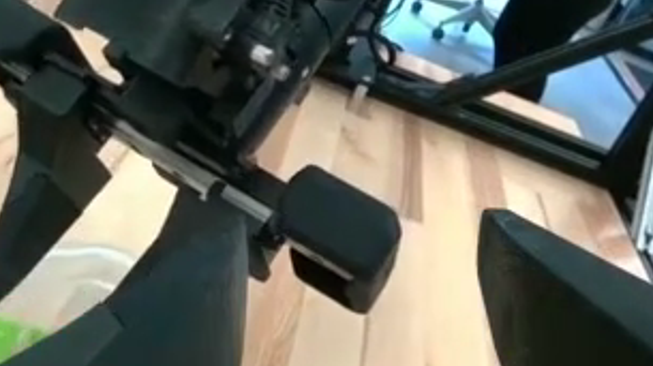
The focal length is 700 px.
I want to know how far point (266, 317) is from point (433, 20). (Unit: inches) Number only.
131.4

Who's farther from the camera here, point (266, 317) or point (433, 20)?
point (433, 20)

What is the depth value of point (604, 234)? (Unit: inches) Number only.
27.9

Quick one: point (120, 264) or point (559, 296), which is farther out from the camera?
point (120, 264)

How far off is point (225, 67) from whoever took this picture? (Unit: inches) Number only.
8.4

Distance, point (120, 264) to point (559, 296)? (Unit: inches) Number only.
11.1

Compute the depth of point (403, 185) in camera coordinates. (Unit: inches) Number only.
25.2

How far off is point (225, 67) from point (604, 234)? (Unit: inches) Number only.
23.2

